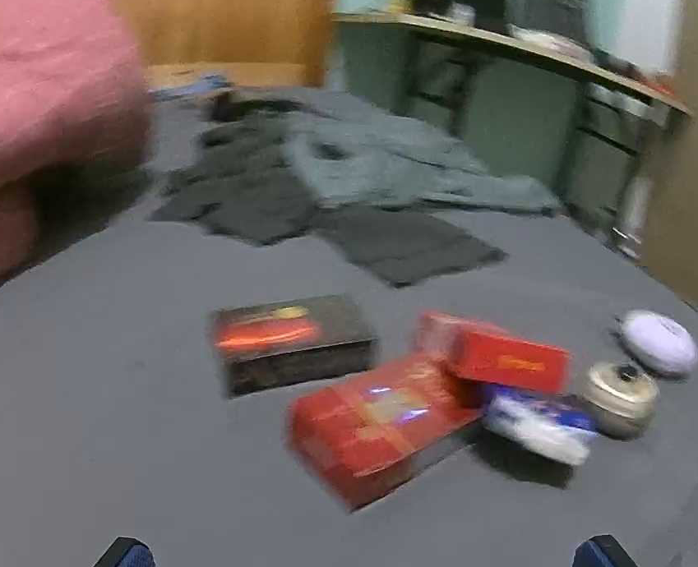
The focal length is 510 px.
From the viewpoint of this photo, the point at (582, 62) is 133.1 cm away.
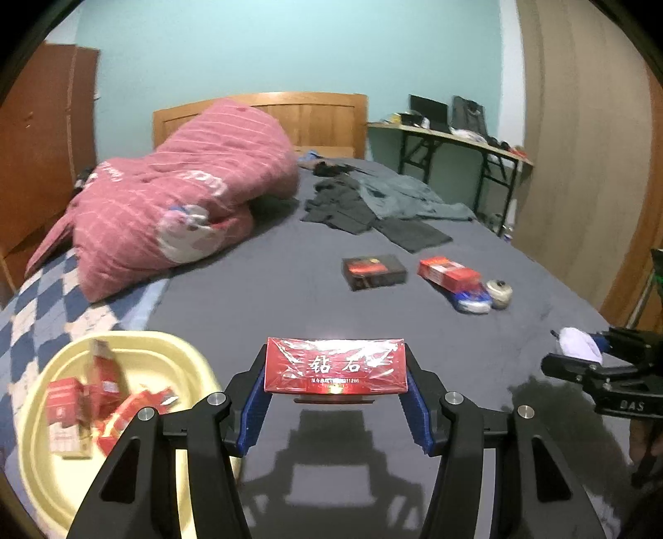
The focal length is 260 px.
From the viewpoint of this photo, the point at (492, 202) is 188.5 cm away.
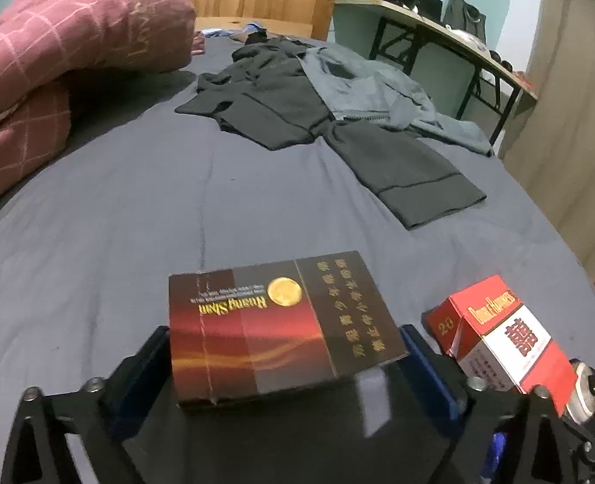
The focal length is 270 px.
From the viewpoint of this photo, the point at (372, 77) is 23.2 cm away.
